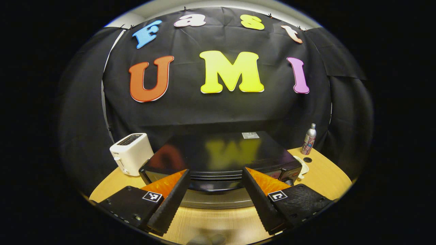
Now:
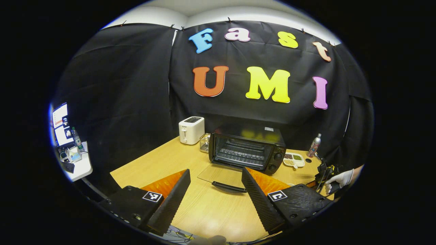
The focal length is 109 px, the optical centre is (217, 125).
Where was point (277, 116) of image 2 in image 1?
[251, 112]
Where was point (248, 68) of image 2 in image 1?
[201, 54]
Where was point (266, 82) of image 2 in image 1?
[229, 67]
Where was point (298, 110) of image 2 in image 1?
[276, 99]
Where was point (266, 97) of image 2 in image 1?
[231, 88]
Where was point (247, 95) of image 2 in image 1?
[203, 89]
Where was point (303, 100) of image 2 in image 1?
[280, 86]
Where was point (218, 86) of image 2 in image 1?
[161, 84]
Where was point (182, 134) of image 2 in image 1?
[119, 164]
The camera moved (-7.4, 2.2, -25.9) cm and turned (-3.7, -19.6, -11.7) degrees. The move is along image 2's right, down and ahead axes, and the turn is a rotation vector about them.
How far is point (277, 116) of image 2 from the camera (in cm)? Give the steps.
Same point in image 1: (251, 112)
Lens distortion: too large to triangulate
Estimated depth ~ 70.0 cm
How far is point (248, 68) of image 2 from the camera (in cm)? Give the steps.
Same point in image 1: (201, 54)
Lens distortion: too large to triangulate
Estimated depth ~ 67.2 cm
